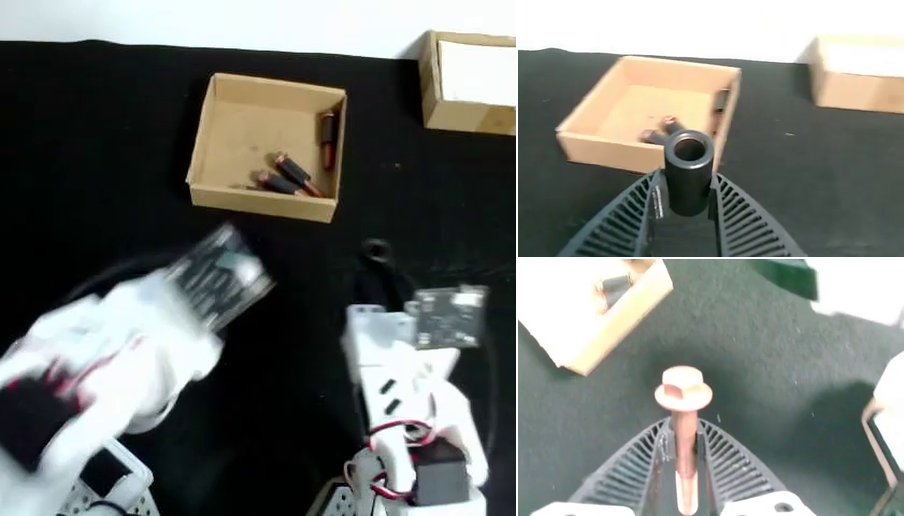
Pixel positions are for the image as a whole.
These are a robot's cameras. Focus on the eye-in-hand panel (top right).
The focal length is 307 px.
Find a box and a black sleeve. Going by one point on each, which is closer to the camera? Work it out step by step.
Box: at (589, 122), depth ≈ 34.2 cm
Black sleeve: at (688, 167), depth ≈ 10.7 cm
Depths: 10.7 < 34.2
Closer: black sleeve
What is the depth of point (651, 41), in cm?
48.2
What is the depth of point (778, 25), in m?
0.45
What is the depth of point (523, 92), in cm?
42.4
